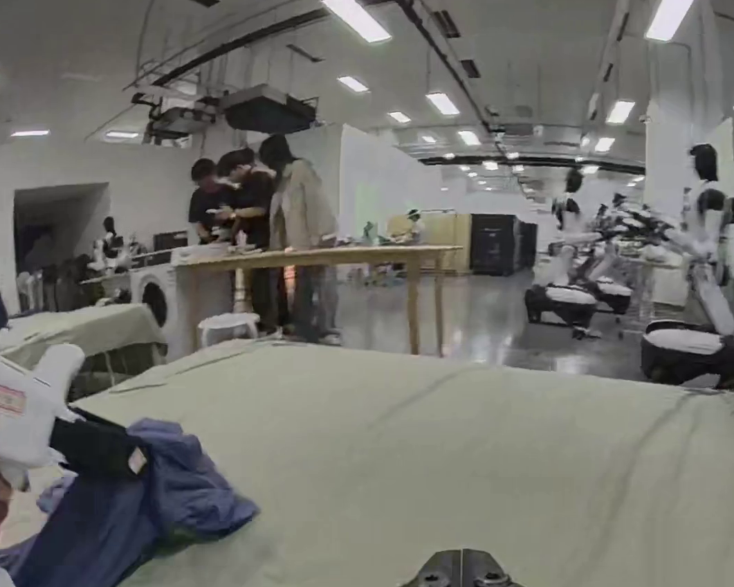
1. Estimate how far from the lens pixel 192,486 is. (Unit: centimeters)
Depth: 39.3 cm.
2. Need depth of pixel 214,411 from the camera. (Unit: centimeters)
Somewhere near 76.9 cm.
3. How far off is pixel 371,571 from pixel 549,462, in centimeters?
Roughly 32.3 cm in a straight line.
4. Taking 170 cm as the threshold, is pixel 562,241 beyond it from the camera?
Yes
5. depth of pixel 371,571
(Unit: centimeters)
Roughly 32.3 cm.
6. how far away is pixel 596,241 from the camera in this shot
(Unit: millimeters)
Maybe 3321 mm.
